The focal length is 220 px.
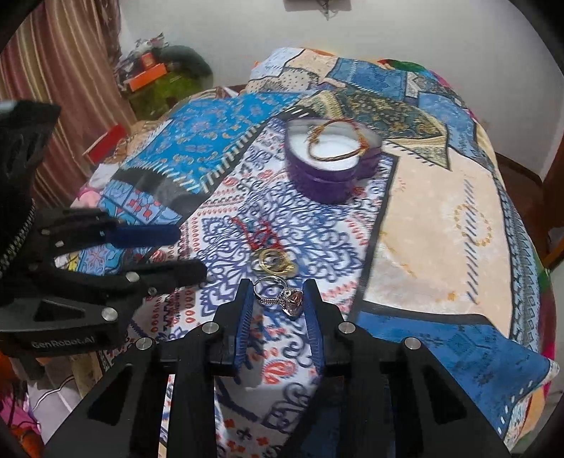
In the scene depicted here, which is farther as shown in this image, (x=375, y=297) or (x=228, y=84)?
(x=228, y=84)

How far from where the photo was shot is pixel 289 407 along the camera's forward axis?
0.248 ft

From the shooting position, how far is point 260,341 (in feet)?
0.349

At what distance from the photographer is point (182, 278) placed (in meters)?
0.108

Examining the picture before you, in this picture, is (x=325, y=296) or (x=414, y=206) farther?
(x=414, y=206)

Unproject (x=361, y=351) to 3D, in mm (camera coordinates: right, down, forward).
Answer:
(27, 41, 63)

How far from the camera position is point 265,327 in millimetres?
114

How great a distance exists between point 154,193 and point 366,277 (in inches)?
8.50

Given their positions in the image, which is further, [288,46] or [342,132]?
[288,46]

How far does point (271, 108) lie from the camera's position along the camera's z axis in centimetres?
31.4

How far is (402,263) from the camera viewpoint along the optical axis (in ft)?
0.394

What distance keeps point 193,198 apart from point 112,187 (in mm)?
147

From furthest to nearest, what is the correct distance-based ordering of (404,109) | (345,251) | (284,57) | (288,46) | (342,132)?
(288,46) > (284,57) > (404,109) > (342,132) > (345,251)

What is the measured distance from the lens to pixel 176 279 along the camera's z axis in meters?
0.104

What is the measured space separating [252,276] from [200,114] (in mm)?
322

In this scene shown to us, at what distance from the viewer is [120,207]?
0.669 feet

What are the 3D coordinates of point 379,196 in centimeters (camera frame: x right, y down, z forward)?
(8.5, -2.9, 17.7)

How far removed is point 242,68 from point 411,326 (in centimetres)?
177.0

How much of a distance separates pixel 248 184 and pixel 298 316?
15.0cm

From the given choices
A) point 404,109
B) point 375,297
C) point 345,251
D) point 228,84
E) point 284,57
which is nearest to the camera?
point 375,297

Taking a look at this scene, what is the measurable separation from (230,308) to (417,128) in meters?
0.336

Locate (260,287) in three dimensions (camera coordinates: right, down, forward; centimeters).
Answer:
(-1.4, 3.7, 13.6)

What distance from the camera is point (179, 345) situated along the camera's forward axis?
0.066 m
